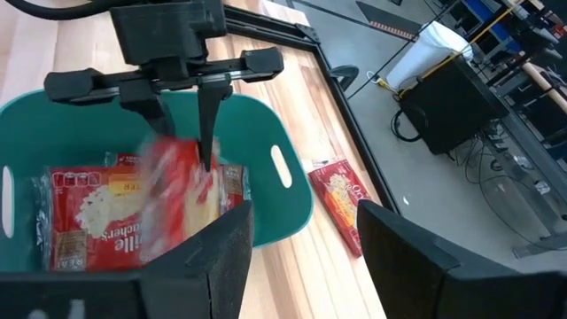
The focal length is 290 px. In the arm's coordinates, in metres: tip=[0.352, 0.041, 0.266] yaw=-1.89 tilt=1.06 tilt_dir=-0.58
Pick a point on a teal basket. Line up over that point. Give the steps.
Teal basket: pixel (56, 134)
Spot straight below the gripper: (184, 316)
Error right in the image ~ -0.168 m
Error up in the image ~ 0.142 m
Image right, in the arm's axes = (cos(yaw), sin(yaw)) = (cos(-1.89), sin(-1.89)) = (-0.314, -0.949)
Image up, in the arm's axes = (-sin(yaw), cos(yaw)) = (0.949, -0.314)
Move = error right * image right + error up * image up = -0.168 * (-0.314, -0.949) + 0.142 * (0.949, -0.314) = (0.188, 0.115) m
New position = tip + move = (0.352, 0.041) + (0.188, 0.115) = (0.540, 0.156) m
Length of the move = sqrt(0.188**2 + 0.115**2) = 0.220 m
Lined up already (within 0.02 m)? 0.220 >= 0.02, so no
